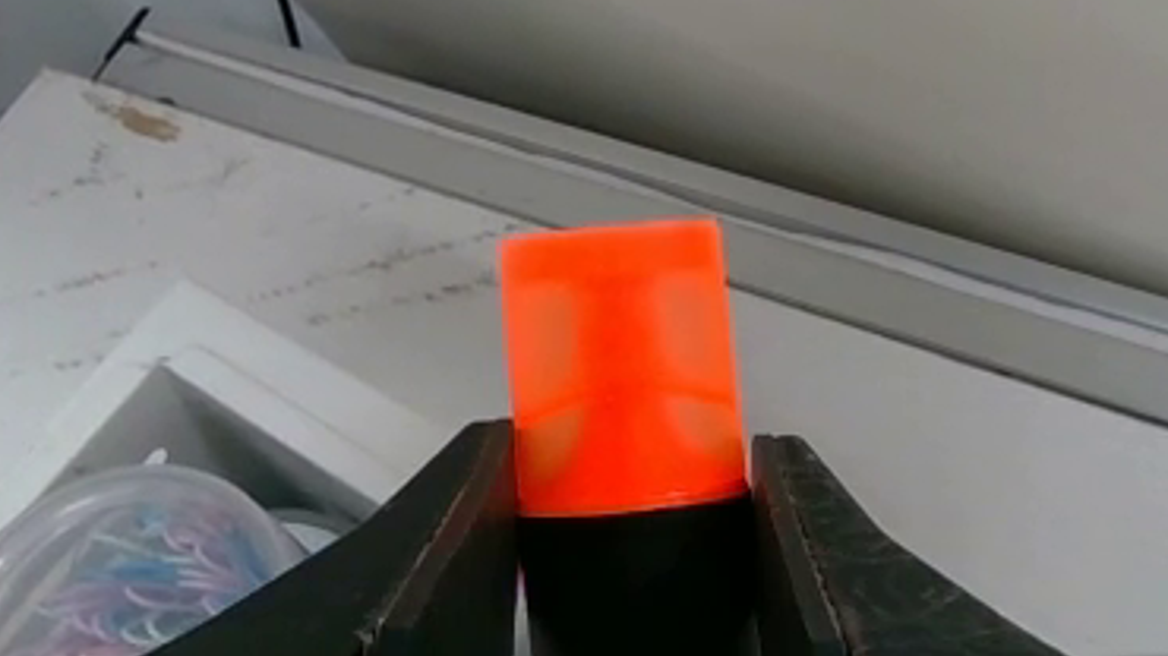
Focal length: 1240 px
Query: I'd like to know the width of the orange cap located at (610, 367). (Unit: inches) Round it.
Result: 1 in
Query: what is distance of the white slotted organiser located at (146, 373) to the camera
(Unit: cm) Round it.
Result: 23 cm
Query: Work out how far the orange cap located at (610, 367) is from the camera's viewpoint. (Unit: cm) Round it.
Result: 13 cm
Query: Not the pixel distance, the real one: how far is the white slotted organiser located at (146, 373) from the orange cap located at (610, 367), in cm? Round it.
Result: 14 cm
